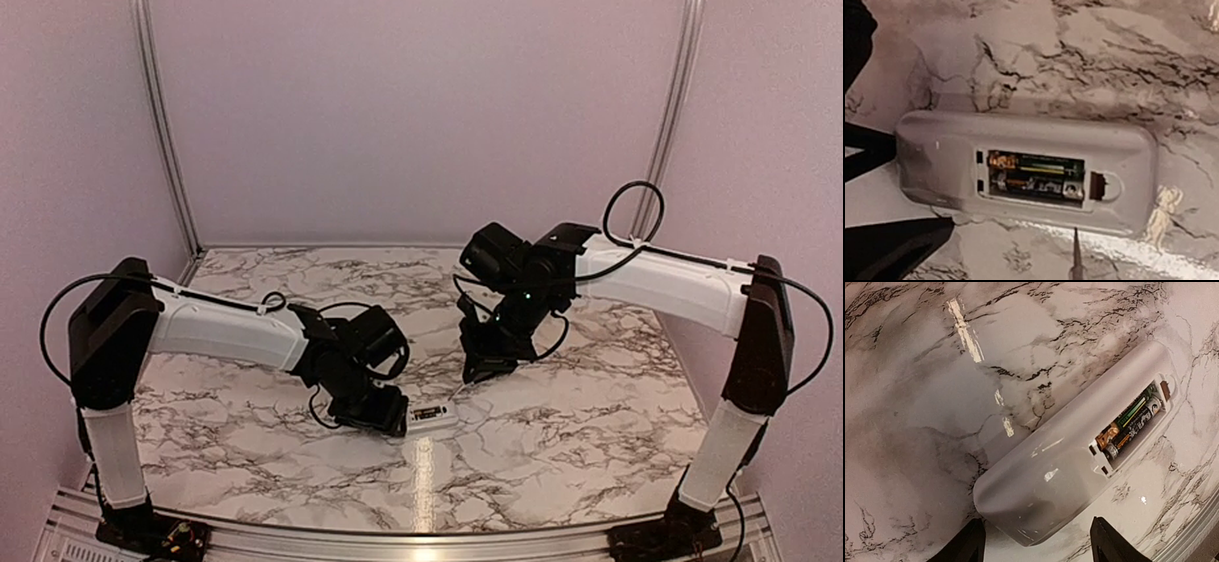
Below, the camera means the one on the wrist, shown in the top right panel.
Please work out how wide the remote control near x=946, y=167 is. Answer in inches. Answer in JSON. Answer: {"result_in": 1.8}
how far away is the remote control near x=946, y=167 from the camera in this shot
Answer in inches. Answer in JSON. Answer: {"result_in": 8.0}
